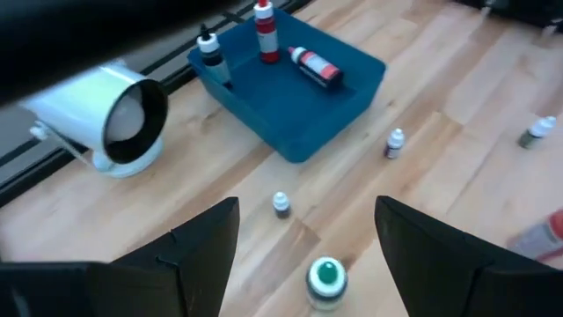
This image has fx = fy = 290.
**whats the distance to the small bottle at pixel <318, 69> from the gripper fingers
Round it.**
15 inches

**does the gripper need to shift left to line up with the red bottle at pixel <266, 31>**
yep

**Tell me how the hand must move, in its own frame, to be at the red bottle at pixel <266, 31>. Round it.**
2 inches left, 4 inches up, 16 inches forward

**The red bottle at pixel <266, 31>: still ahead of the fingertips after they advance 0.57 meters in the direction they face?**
nope

